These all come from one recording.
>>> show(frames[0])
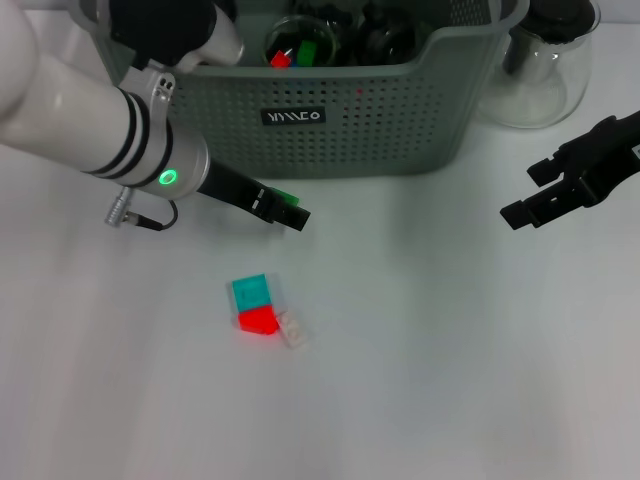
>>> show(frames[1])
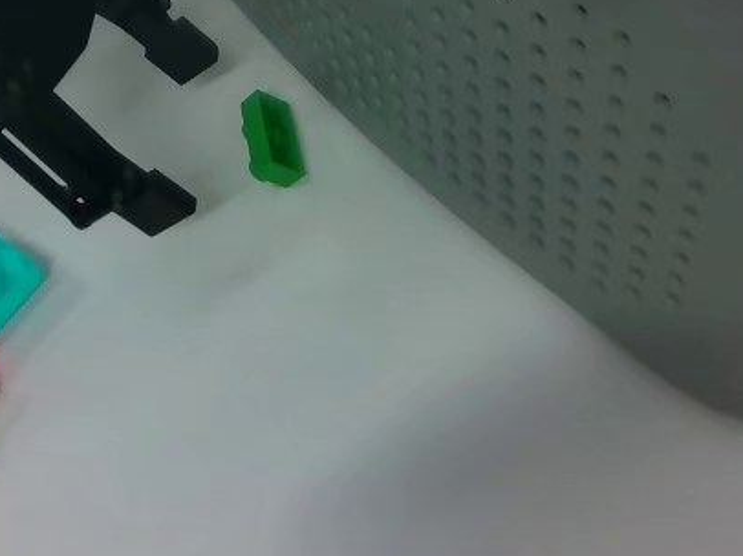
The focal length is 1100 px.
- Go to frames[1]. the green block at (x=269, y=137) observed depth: 0.370 m
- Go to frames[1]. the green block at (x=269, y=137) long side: 0.034 m
